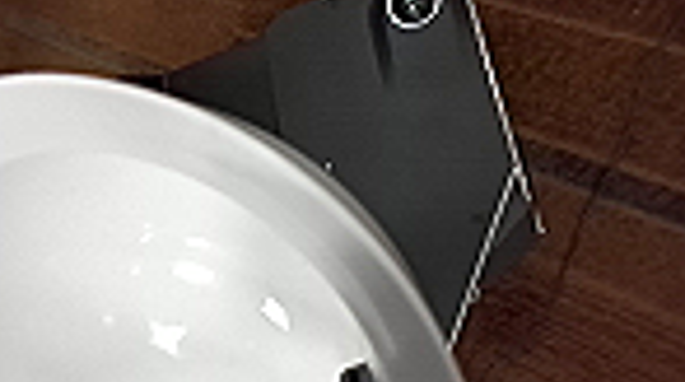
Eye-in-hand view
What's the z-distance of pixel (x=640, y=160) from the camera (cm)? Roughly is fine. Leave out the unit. 60
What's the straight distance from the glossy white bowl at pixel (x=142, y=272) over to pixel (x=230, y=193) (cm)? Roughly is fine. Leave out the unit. 5
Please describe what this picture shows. The picture shows part of a glossy white, rounded, bowl-like object in front of a dark grey angular piece, above a reddish-brown surface with dark lines.
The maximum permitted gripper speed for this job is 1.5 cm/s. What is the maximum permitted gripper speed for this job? The maximum permitted gripper speed is 1.5 cm/s.
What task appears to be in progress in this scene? The task is not clear from the image, although it may involve handling the white, bowl-like object.
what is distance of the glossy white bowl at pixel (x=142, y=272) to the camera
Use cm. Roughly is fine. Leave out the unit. 15
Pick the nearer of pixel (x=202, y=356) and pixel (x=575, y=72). pixel (x=202, y=356)
